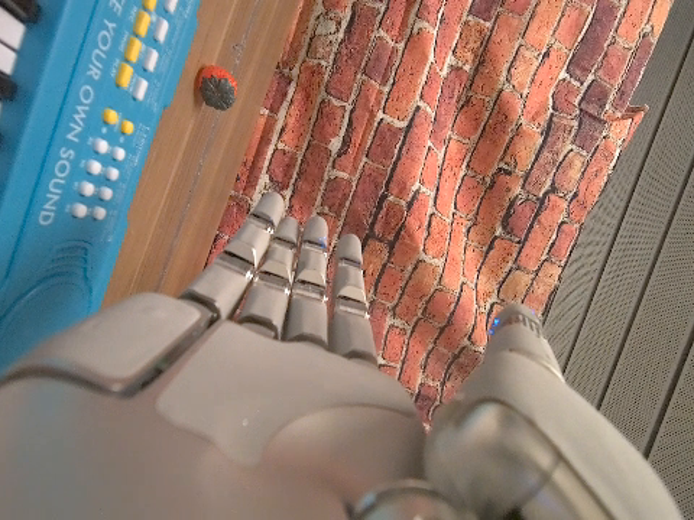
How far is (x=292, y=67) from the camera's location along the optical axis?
2.459 feet

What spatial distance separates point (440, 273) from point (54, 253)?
2.480 ft

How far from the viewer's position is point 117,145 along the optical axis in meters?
0.175

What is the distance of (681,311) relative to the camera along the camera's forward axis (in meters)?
1.203

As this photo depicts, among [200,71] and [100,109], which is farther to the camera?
[200,71]

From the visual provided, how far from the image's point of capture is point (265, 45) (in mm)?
588

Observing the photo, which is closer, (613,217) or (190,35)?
(190,35)

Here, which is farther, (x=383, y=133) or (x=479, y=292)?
(x=479, y=292)

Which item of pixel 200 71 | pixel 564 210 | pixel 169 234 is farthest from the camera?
pixel 564 210

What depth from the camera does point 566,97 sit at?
32.58 inches

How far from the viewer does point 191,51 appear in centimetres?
32.7

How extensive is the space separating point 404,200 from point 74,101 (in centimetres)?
68.2

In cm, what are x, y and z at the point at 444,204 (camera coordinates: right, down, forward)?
(24.5, -12.9, 82.4)

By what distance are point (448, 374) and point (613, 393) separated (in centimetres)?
88.1

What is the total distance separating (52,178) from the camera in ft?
0.468

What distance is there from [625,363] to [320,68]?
1509mm

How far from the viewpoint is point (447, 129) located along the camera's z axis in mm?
823

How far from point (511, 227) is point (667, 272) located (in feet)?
3.116

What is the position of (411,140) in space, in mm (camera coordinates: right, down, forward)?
(147, -253, 754)

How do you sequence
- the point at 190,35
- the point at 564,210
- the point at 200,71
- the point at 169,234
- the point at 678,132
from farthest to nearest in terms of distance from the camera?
the point at 678,132
the point at 564,210
the point at 169,234
the point at 200,71
the point at 190,35

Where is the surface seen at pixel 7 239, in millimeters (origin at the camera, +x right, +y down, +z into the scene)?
(-145, -8, 132)

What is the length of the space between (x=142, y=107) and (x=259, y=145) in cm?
60.3

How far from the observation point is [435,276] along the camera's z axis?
809mm
